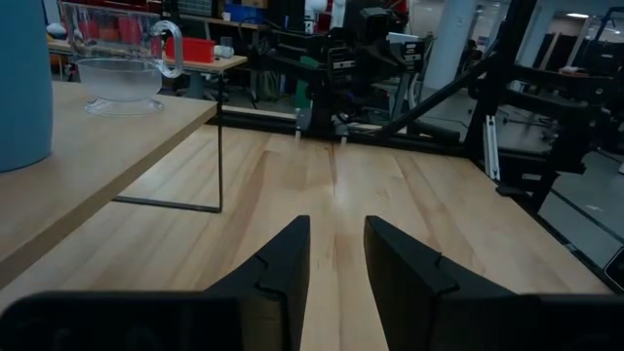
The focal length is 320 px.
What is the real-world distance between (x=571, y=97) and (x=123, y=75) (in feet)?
2.900

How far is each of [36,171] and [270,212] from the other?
28.8 cm

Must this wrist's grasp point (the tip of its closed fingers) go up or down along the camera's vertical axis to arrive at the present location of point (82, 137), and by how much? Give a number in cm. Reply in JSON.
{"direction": "up", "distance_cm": 4.8}

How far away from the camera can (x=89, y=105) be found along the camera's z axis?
28.0 centimetres

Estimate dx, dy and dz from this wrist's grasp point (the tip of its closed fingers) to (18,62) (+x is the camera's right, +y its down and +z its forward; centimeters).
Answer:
(-15.9, -7.7, 4.7)

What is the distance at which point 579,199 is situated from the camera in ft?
8.648

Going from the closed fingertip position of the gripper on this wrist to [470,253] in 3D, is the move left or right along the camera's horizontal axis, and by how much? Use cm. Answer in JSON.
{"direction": "right", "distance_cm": 19.6}

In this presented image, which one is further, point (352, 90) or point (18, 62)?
point (352, 90)

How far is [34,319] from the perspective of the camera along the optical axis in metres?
0.034

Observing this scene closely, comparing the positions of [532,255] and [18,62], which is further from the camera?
[532,255]

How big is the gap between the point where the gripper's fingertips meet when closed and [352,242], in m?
0.304

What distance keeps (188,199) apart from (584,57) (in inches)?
227.81

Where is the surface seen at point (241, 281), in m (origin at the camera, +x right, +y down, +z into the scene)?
(-0.014, 0.020, 0.062)

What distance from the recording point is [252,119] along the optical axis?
77.6cm

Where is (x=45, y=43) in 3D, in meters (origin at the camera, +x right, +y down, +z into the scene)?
(-0.147, -0.073, 0.170)

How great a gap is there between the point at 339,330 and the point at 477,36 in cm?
524.4

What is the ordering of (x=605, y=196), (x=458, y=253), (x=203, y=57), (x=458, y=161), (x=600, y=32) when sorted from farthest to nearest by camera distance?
(x=600, y=32) > (x=605, y=196) > (x=203, y=57) > (x=458, y=161) > (x=458, y=253)

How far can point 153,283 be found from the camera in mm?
303

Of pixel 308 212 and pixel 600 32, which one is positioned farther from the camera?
pixel 600 32

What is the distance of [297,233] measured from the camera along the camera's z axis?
0.089 metres

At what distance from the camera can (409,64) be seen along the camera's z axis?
0.580 m

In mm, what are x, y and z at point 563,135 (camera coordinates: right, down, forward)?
(584, -101, 732)

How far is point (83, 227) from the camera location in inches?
14.19

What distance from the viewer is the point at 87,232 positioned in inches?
13.95

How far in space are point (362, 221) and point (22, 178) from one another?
0.367m

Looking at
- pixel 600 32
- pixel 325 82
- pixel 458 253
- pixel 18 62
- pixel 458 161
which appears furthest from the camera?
pixel 600 32

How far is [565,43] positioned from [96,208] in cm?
600.3
